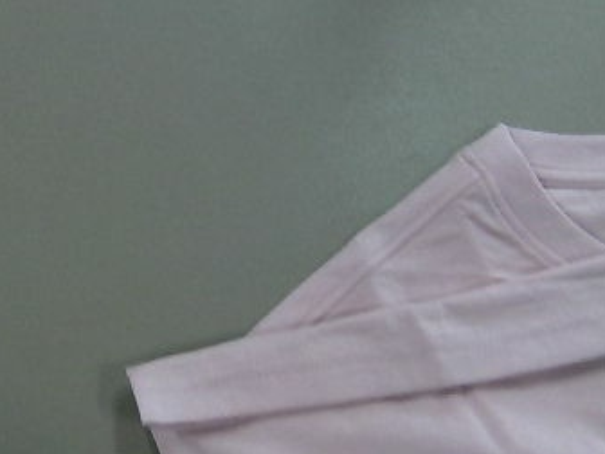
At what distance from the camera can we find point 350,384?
0.30 metres

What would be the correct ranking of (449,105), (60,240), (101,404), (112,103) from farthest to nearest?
(449,105)
(112,103)
(60,240)
(101,404)

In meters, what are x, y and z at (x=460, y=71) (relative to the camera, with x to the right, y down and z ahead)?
(0.066, -0.065, 0.367)

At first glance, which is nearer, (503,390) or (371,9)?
(503,390)

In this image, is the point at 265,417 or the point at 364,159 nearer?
the point at 265,417

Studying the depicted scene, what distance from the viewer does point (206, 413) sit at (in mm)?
291

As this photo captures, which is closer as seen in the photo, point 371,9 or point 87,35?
point 87,35

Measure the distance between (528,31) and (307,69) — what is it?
100 millimetres

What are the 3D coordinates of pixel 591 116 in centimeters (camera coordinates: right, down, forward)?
(12.0, -4.6, 36.8)

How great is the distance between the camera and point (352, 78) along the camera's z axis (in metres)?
0.36

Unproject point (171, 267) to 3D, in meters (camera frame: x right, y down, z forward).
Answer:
(-0.049, 0.015, 0.313)

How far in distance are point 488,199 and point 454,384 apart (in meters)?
0.08

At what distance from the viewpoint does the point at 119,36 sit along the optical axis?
351 mm

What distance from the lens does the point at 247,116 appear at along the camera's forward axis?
34.3 centimetres

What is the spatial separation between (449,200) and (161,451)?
0.15 m

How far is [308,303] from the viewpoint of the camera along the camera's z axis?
1.031 feet

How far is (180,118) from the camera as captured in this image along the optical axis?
33.9 cm

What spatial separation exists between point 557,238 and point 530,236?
0.01m

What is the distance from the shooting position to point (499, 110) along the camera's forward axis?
1.189 feet

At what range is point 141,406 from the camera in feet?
0.95

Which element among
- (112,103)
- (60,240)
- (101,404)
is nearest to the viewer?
(101,404)

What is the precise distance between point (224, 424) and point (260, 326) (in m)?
0.04
